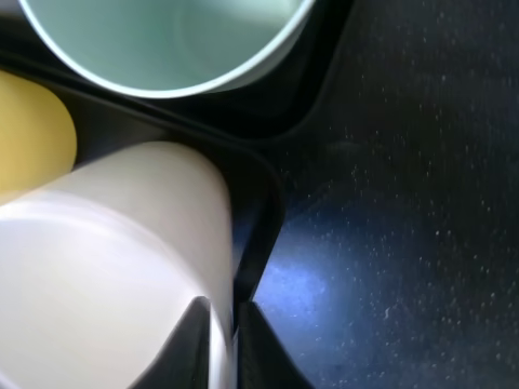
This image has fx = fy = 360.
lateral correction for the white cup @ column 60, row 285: Left
